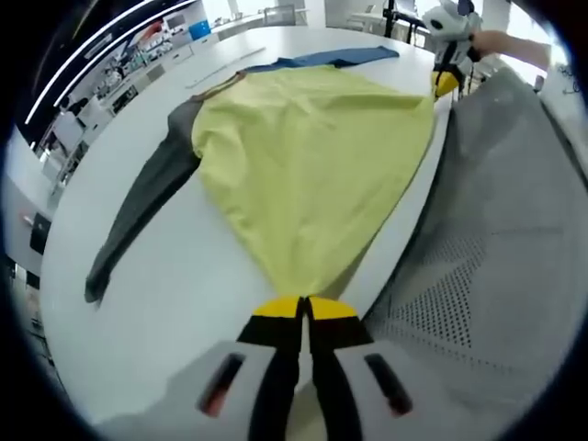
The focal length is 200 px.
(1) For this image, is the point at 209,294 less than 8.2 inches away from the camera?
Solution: yep
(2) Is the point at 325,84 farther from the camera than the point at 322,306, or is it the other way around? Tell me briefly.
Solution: Farther: the point at 325,84
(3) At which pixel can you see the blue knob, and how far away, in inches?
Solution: I can't spot any blue knob.
